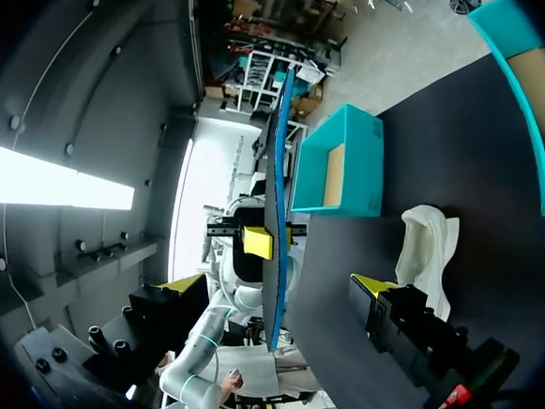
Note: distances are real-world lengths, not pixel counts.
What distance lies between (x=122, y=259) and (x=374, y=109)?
422.0 centimetres

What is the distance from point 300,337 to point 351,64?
122.02 inches

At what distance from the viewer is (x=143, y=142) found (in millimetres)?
3490

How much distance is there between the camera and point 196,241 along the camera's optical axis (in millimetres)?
4603

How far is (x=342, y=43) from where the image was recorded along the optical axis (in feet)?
7.770

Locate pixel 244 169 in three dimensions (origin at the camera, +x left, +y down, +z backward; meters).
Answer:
(0.705, -0.879, -4.855)

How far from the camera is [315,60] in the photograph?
2498 mm

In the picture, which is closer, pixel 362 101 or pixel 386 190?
pixel 386 190

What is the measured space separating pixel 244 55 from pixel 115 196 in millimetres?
2806

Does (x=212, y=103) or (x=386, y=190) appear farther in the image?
(x=212, y=103)

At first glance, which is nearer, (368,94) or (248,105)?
(368,94)

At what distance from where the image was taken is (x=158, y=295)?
0.071 meters

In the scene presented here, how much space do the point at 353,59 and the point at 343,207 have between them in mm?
2796

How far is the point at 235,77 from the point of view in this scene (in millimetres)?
3189

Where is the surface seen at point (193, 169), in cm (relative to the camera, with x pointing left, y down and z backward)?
(200.4, -89.2, -468.4)

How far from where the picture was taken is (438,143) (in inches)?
11.80

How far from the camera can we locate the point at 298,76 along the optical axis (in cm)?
296.0

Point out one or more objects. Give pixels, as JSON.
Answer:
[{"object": "insole", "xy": [275, 221]}]
